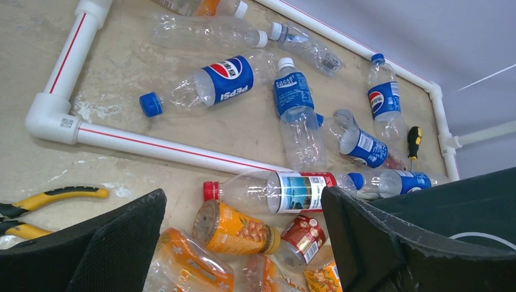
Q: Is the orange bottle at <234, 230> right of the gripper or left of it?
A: left
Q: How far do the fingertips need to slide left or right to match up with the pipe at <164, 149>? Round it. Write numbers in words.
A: twelve centimetres left
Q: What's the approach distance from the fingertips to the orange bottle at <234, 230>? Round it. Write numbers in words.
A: six centimetres
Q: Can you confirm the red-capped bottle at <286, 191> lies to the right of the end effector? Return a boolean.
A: true
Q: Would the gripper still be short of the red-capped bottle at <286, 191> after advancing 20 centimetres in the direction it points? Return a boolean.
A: false
